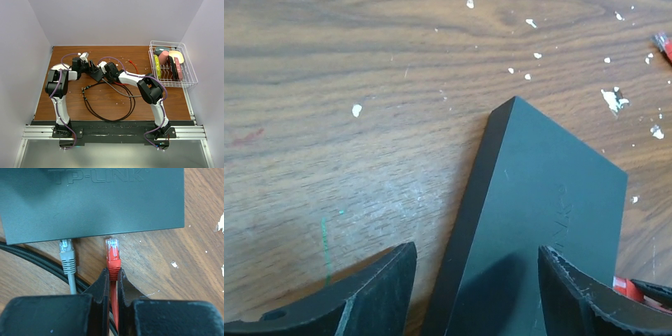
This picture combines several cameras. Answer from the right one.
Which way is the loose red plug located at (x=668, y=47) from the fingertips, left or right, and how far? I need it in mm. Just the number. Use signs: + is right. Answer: 187
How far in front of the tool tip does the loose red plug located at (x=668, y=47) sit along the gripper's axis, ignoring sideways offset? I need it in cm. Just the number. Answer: 24.8
